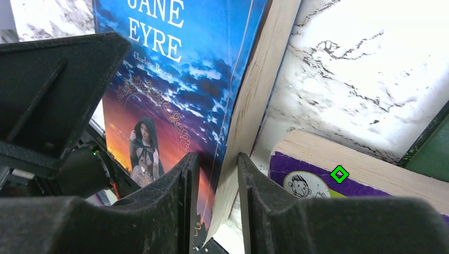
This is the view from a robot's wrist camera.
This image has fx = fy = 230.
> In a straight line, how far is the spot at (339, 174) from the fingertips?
76 millimetres
